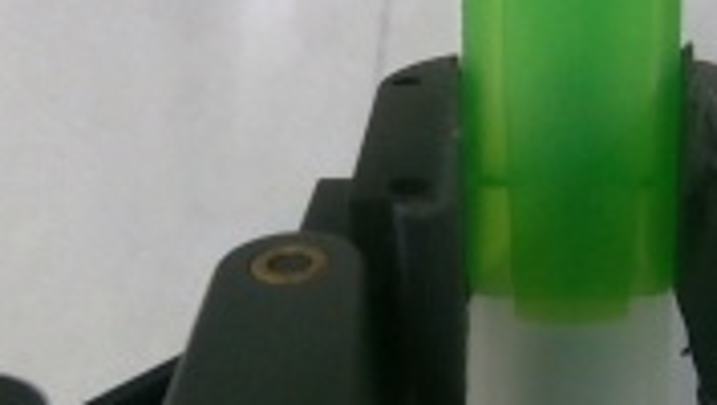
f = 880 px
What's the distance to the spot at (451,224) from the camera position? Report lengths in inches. Somewhere near 3.2 in.
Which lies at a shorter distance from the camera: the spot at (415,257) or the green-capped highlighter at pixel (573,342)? The nearer one is the spot at (415,257).
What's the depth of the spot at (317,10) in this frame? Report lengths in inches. The spot at (317,10) sits about 6.4 in away.
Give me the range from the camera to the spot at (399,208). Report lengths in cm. It's roughly 8.2 cm from the lens.
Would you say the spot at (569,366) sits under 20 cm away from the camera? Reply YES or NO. YES
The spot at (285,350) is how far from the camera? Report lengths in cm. Close to 7.0 cm.
